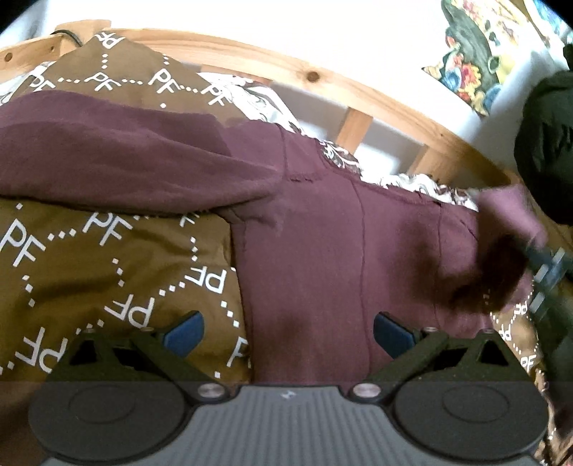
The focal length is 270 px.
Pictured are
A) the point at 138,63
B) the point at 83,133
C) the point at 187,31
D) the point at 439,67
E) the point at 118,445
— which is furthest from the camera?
the point at 439,67

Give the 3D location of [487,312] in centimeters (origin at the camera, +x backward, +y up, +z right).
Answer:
(-29.6, -9.1, 28.5)

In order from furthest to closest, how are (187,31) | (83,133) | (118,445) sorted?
1. (187,31)
2. (83,133)
3. (118,445)

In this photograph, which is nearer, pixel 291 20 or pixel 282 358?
pixel 282 358

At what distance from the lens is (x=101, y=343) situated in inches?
2.80

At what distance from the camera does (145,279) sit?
178 mm

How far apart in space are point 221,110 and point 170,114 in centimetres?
8.5

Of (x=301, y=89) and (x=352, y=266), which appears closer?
(x=352, y=266)

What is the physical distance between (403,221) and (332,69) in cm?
27.0

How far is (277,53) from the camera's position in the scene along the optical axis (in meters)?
0.33

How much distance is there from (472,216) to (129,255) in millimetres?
476

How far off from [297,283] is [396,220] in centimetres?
16.9

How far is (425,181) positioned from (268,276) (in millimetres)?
410

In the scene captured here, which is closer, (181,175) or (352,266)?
(181,175)

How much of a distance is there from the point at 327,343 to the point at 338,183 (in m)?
0.20

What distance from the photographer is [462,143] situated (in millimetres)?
452

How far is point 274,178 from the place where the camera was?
0.905 feet

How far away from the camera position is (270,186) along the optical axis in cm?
26.6

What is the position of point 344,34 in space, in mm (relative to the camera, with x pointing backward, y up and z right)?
(-360, 390, 100)

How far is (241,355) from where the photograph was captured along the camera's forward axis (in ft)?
0.63

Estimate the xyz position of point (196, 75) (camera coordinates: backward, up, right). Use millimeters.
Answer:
(-248, 201, -109)

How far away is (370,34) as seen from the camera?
35.9cm

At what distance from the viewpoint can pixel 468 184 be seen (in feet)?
1.72
